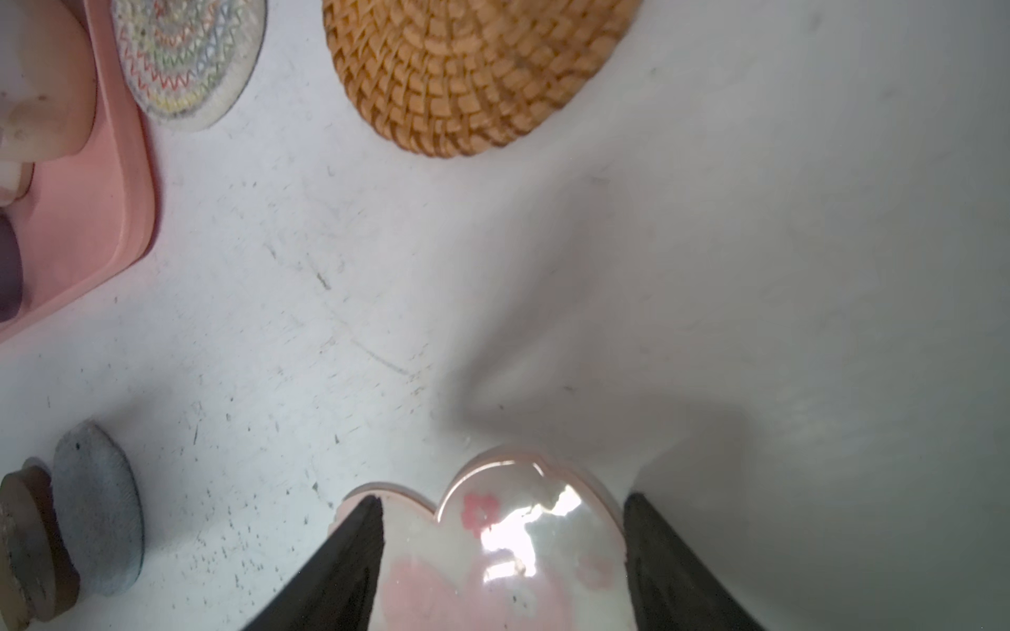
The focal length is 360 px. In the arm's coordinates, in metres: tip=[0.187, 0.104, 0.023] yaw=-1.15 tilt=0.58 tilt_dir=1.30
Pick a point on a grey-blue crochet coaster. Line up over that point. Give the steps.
Grey-blue crochet coaster: pixel (96, 498)
Spot straight below the gripper: (521, 483)
Offset right in the image: about -0.281 m
Offset up in the image: about -0.074 m
Image right, in the arm's axes = (cos(yaw), sin(yaw)) = (cos(-1.15), sin(-1.15)) = (0.408, -0.913)
Image up, in the arm's axes = (-sin(yaw), cos(yaw)) = (0.913, 0.408)
Move = offset right * image right + offset up * image up = -0.281 * (0.408, -0.913) + (-0.074) * (0.913, 0.408) = (-0.182, 0.226) m
New position = tip + move = (0.187, 0.104) + (-0.182, 0.226) = (0.005, 0.330) m
Distance to move = sqrt((-0.182)^2 + 0.226^2) = 0.290 m
Lined up before moving (within 0.02 m)? 0.290 >= 0.02, so no
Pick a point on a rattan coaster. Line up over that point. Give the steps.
Rattan coaster: pixel (457, 73)
Spot straight below the gripper: (521, 483)
Offset right in the image: about -0.019 m
Offset up in the image: about 0.112 m
Image right, in the arm's axes = (cos(yaw), sin(yaw)) = (cos(-1.15), sin(-1.15)) = (0.408, -0.913)
Image up, in the arm's axes = (-sin(yaw), cos(yaw)) = (0.913, 0.408)
Move = offset right * image right + offset up * image up = -0.019 * (0.408, -0.913) + 0.112 * (0.913, 0.408) = (0.095, 0.063) m
New position = tip + move = (0.187, 0.104) + (0.095, 0.063) = (0.282, 0.167) m
Distance to move = sqrt(0.095^2 + 0.063^2) = 0.114 m
Lined up before moving (within 0.02 m)? 0.114 >= 0.02, so no
